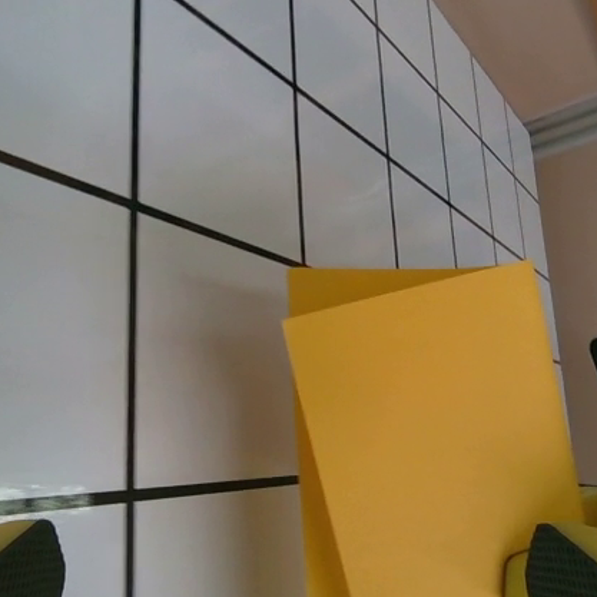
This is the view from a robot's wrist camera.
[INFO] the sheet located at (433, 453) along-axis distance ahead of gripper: 66 millimeters.
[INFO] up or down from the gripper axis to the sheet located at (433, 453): Down.
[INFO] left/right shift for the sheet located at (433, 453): Right 41 millimeters.
